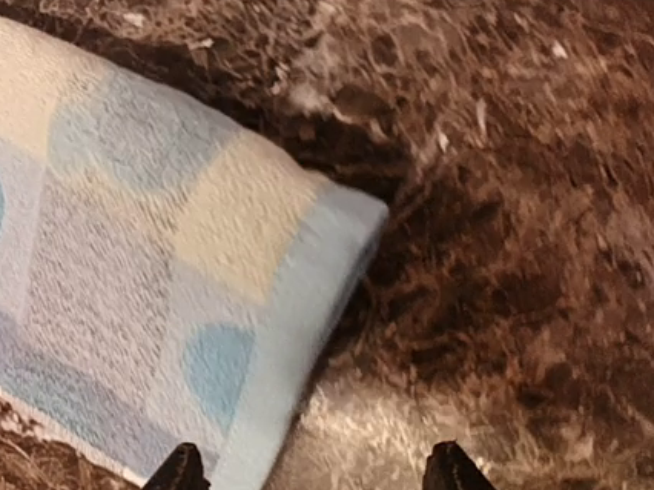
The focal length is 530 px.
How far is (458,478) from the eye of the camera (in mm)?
81

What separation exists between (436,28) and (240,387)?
117 millimetres

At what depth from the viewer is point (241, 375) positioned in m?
0.139

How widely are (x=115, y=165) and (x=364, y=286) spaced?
80mm

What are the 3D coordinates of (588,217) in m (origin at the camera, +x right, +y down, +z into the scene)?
(0.075, -0.007, 0.139)

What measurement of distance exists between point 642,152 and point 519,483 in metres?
0.107

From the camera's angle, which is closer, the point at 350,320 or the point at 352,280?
the point at 352,280

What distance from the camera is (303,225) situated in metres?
0.123

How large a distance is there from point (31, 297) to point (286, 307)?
9.9 cm

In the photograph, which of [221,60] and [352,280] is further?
[221,60]

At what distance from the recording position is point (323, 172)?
15.3cm

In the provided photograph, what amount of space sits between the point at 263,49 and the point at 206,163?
4.7 centimetres

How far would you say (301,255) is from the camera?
124mm

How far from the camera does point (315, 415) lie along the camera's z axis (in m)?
0.159

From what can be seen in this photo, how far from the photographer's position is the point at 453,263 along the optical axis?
0.484 ft

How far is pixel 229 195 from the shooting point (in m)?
0.129

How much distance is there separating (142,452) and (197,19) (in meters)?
0.145

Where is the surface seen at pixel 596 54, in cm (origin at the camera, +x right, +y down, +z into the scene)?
(8.0, -5.4, 13.4)

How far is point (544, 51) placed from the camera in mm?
137

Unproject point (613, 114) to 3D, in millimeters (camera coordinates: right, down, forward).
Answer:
(84, -36, 135)
